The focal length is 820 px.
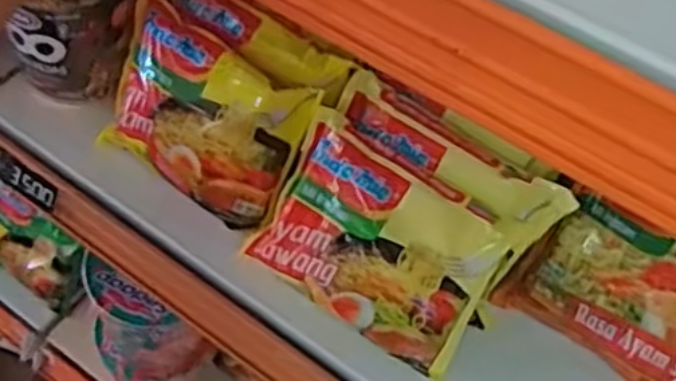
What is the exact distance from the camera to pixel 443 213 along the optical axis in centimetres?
46.9

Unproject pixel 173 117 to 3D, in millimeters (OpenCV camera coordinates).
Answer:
(-104, -46, 513)

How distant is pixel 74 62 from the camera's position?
548 mm

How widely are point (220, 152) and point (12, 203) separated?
0.464m

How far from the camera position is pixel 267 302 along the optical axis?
58.1 centimetres

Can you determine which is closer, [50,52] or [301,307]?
[50,52]

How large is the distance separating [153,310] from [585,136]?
0.464m

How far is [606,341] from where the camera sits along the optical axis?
1.600 feet

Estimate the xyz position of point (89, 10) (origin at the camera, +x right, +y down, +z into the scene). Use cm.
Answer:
(-15.6, -11.3, 50.3)

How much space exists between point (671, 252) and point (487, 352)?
0.166 meters

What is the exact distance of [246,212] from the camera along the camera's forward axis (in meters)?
0.529

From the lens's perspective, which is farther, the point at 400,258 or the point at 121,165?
the point at 121,165

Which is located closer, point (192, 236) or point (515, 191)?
point (515, 191)

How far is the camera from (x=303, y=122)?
19.50 inches

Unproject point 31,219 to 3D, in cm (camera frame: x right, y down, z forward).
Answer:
(-32.5, 3.1, 85.8)

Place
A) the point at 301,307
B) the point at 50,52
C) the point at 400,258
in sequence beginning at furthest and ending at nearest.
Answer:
the point at 301,307 → the point at 50,52 → the point at 400,258

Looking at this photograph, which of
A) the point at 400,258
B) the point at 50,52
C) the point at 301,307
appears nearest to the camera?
the point at 400,258

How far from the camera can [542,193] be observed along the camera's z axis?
0.478 m

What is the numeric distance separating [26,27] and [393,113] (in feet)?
0.801

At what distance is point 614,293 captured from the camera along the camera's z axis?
484 mm

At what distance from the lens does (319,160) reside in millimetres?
489

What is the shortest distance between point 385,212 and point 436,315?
0.211 feet

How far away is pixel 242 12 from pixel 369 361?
26.7cm
